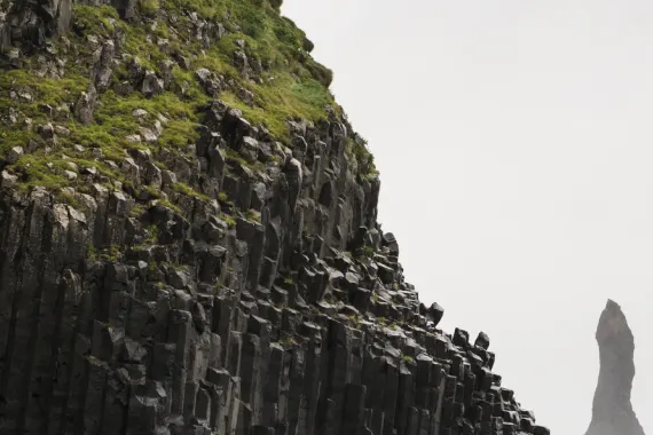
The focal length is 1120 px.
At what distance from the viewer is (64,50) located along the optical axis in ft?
90.0

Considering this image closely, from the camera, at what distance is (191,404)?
23696 millimetres

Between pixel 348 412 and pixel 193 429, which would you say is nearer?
pixel 193 429

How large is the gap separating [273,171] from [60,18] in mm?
6663

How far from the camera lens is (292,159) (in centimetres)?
3020

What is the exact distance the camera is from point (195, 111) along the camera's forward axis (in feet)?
95.8

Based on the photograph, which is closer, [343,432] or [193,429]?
[193,429]

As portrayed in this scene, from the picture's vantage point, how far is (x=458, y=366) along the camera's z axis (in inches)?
1305

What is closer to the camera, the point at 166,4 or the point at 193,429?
the point at 193,429

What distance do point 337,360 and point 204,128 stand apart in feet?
22.4

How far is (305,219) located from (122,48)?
6.86 metres

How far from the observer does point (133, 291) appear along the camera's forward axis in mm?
23380

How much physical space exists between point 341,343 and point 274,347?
7.95 feet

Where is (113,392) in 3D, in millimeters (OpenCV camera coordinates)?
(-4373, 3595, 22671)

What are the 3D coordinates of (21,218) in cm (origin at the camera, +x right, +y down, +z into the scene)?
(-647, 1, 2331)

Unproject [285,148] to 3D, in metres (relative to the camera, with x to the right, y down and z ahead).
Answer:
(-1.13, -1.89, 30.63)

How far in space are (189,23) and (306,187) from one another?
5.96 meters

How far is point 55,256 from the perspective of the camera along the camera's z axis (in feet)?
76.3

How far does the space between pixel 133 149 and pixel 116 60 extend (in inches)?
141

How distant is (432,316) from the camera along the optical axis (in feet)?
116

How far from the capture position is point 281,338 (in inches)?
1097
